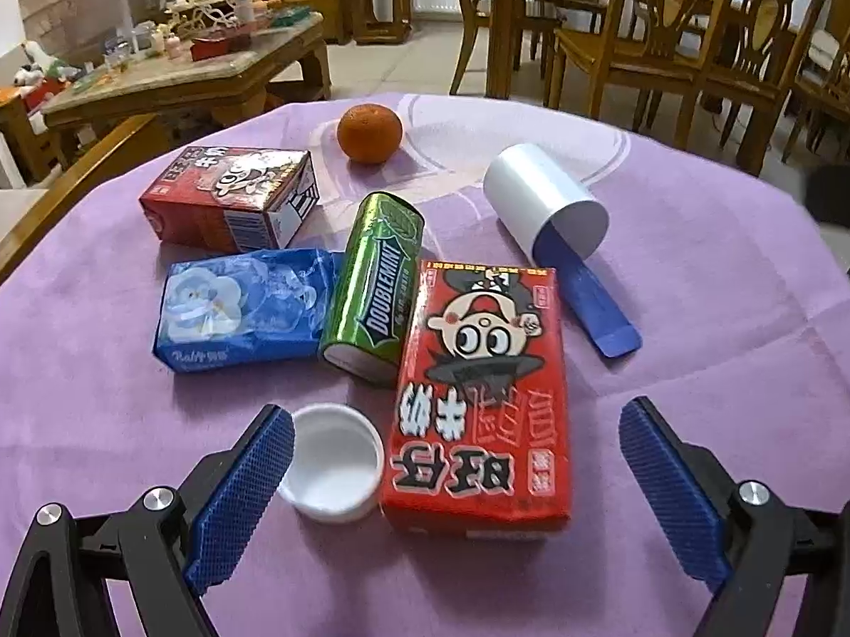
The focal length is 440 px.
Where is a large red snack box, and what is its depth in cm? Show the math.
Position in the image: (484, 395)
Opposite edges: (398, 394), (567, 406)
Apparent size = √((567 - 398)² + (406 - 394)²) = 169 px
True size ≈ 4.5 cm
Depth = focal length · true size / apparent size = 440 · 4.5 / 169 = 11.7 cm
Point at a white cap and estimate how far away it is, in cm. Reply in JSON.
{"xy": [333, 462], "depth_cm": 12.3}
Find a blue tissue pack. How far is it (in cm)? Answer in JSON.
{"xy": [239, 311], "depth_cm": 15.0}
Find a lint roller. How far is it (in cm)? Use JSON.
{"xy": [549, 210], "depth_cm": 17.0}
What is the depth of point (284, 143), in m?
0.26
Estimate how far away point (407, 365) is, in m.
0.12
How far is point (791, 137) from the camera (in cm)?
190.6
